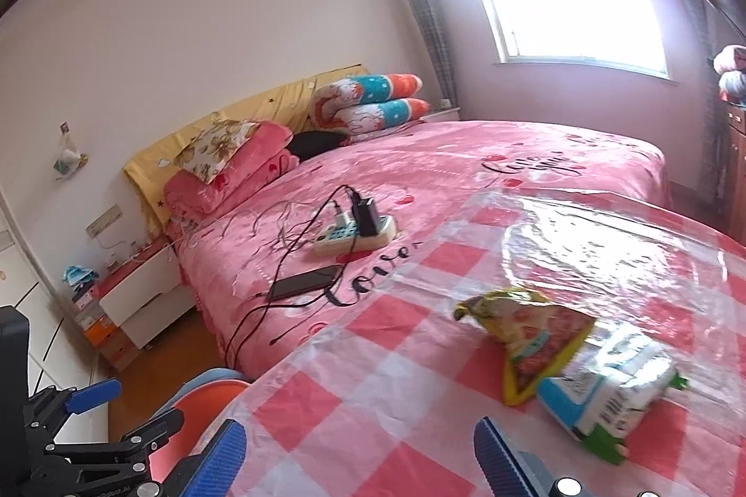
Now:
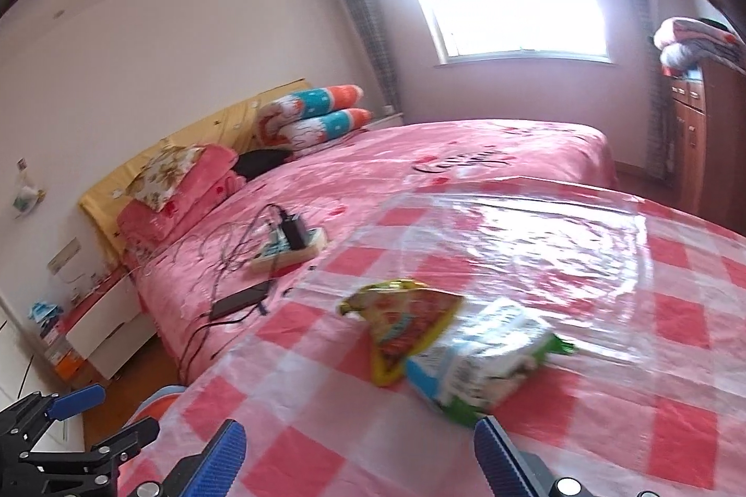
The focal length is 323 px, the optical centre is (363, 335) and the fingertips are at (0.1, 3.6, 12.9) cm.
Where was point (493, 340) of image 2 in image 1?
[633, 371]
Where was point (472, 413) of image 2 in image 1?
[612, 444]
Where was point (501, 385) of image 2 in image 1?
[636, 416]
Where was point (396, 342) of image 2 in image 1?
[531, 360]
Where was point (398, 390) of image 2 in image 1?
[527, 411]
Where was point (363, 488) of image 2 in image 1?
out of view
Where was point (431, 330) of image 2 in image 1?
[564, 350]
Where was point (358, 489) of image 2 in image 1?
out of view
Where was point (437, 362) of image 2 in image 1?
[583, 388]
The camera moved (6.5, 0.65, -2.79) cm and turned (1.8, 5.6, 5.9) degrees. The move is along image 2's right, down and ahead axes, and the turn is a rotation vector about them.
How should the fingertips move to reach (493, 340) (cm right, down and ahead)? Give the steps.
Same point in image 1: (633, 371)
Lens distortion: too large to triangulate
Estimated depth ≈ 17.4 cm
Right of the camera ≈ 7.4 cm
Down from the camera ≈ 0.3 cm
Offset = (right, down, depth) − fingertips = (7.4, 0.3, 17.4) − (0.1, 3.6, 12.9) = (7.3, -3.3, 4.5) cm
Is that point where the fingertips would close? no
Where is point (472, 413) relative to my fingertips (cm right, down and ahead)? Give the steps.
Same point in image 1: (612, 444)
Lens distortion: too large to triangulate
Estimated depth ≈ 16.4 cm
Right of the camera ≈ 5.9 cm
Down from the camera ≈ 4.2 cm
Offset = (right, down, depth) − fingertips = (5.9, 4.2, 16.4) − (0.1, 3.6, 12.9) = (5.8, 0.6, 3.5) cm
Is that point where the fingertips would close? no
